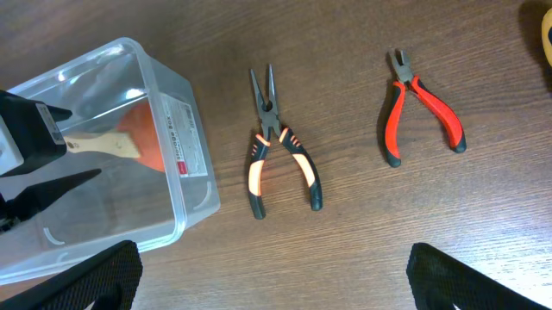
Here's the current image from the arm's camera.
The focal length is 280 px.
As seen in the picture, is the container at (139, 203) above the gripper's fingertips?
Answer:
yes
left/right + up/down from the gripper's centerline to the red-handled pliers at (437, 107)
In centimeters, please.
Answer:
right by 15.1; up by 0.4
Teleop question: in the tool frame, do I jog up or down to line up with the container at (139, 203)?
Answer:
down
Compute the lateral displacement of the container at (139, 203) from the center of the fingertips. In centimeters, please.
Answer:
left by 17.2
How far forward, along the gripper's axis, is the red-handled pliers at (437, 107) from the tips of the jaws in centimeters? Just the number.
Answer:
18.2
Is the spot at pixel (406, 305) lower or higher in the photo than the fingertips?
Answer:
lower
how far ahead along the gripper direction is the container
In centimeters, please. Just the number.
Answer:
22.4
